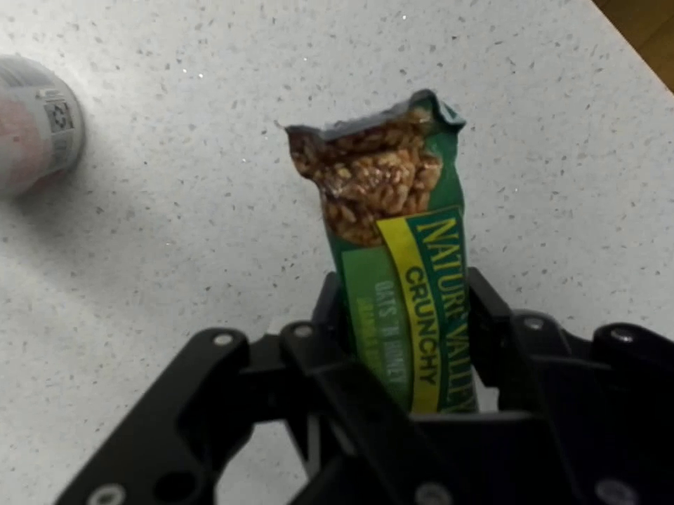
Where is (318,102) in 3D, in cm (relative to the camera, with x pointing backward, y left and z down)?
(-23.0, 0.9, -6.8)

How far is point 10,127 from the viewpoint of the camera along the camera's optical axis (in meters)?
0.170

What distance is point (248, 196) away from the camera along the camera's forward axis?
0.244 metres

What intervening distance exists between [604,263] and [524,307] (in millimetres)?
44

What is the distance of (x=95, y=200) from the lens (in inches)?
9.49

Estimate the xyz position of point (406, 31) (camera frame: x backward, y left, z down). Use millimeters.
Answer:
(-221, -29, -95)

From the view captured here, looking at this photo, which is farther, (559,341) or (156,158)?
(156,158)

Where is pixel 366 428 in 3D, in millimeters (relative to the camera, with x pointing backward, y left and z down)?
(-84, -5, 29)

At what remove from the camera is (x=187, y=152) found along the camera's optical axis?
0.235m

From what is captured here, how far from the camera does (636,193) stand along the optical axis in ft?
0.825

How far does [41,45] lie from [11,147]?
0.074 metres

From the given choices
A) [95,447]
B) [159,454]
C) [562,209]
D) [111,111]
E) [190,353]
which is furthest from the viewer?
[95,447]

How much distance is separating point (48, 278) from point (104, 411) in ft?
0.272

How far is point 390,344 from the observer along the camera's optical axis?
0.484 ft

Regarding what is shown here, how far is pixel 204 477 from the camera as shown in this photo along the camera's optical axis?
0.080m

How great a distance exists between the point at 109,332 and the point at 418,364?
18.6 cm

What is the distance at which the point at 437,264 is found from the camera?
0.145 meters

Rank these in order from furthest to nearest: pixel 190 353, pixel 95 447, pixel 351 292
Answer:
pixel 95 447
pixel 351 292
pixel 190 353

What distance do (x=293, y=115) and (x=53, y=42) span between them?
0.109 metres

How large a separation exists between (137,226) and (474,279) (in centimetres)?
16.6

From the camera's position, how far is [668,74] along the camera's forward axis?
1.073 metres

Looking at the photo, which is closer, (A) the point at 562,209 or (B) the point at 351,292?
(B) the point at 351,292

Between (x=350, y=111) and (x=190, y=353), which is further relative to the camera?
(x=350, y=111)
